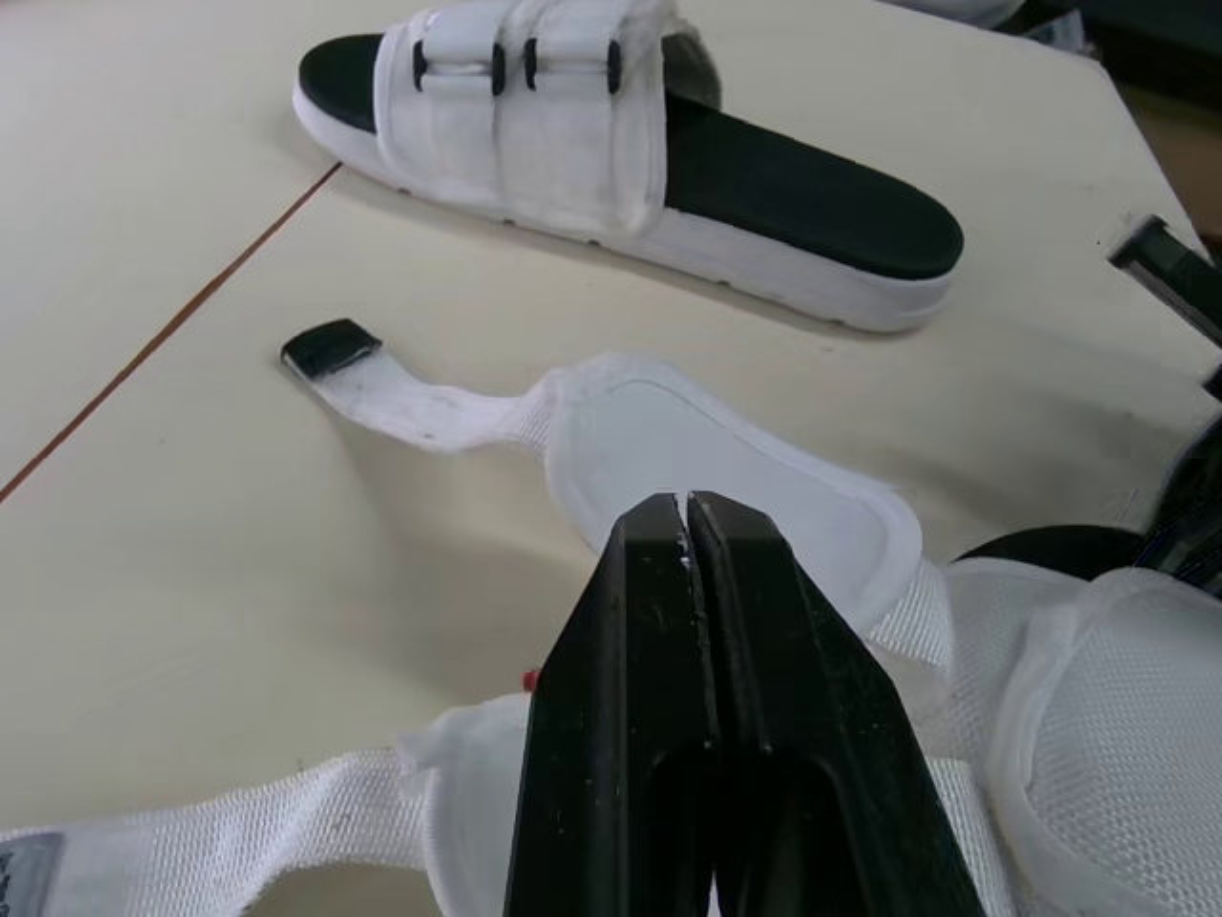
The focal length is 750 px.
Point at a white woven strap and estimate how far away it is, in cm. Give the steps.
Location: (520, 109)
Edges: (375, 117), (663, 117)
Size in the image = 663 - 375 = 288 px
True size: about 9.9 cm
Depth = focal length * true size / size in the image = 750 * 9.9 / 288 = 25.8 cm
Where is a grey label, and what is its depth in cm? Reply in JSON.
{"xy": [27, 858], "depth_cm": 12.5}
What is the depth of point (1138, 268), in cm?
18.5
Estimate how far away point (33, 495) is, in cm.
17.5
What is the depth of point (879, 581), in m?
0.133
